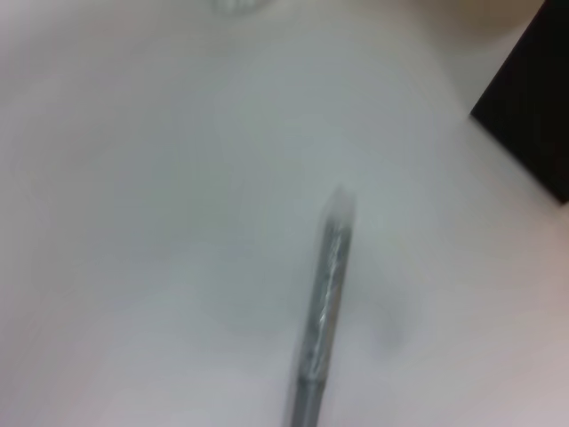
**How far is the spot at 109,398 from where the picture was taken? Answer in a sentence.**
The spot at 109,398 sits 259 millimetres from the camera.

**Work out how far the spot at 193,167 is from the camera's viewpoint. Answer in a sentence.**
The spot at 193,167 appears at a camera distance of 295 millimetres.

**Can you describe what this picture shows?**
A blurry view of a pale surface shows a thin grey pen-like object at the bottom, part of a black object with straight edges at the right, and a bit of something clear or grey at the top.

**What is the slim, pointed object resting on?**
It is resting on a plain white surface.

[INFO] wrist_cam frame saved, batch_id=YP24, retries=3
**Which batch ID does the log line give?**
The batch ID is YP24.

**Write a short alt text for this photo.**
Blurry close view of a grey pen-like object on a white surface, with a black object at the upper right edge.

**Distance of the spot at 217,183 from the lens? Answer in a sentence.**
The spot at 217,183 has a depth from the camera of 292 millimetres.

